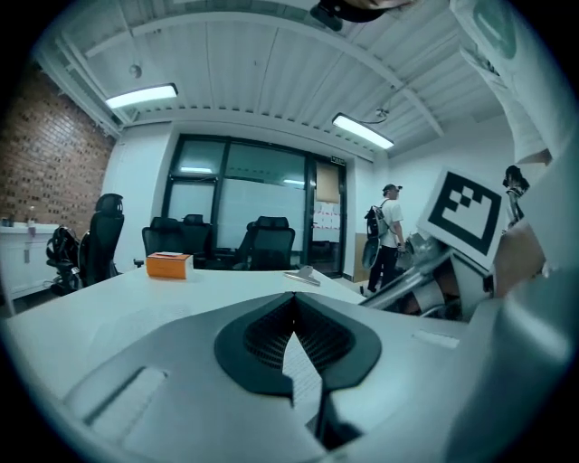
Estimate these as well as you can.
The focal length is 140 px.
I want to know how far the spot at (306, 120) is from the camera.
approximately 198.9 centimeters
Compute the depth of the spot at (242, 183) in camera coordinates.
approximately 218.9 centimeters
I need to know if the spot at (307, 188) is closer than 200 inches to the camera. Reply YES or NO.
YES
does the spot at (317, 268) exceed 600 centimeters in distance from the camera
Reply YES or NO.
NO
